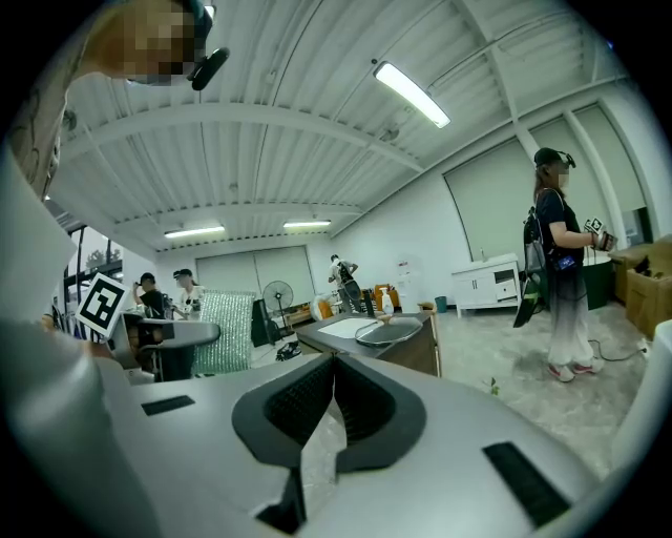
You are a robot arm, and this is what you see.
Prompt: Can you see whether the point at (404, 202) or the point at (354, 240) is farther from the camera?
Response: The point at (354, 240).

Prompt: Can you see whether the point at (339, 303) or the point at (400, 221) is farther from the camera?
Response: The point at (339, 303).

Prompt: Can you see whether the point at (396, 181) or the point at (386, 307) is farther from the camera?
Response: The point at (396, 181).

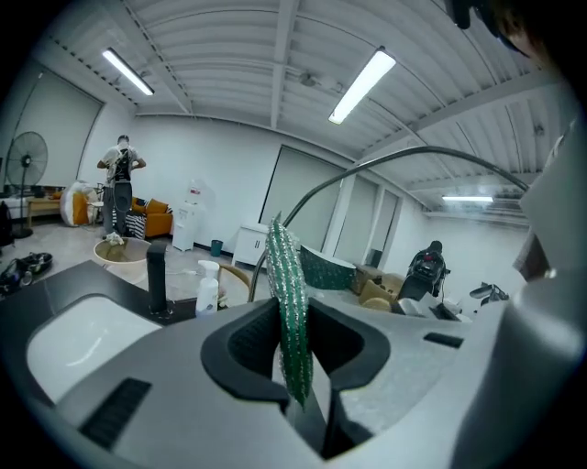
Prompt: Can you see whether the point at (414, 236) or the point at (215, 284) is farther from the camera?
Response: The point at (414, 236).

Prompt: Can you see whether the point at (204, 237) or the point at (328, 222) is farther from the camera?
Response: The point at (328, 222).

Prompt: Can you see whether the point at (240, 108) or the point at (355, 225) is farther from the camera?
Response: The point at (355, 225).

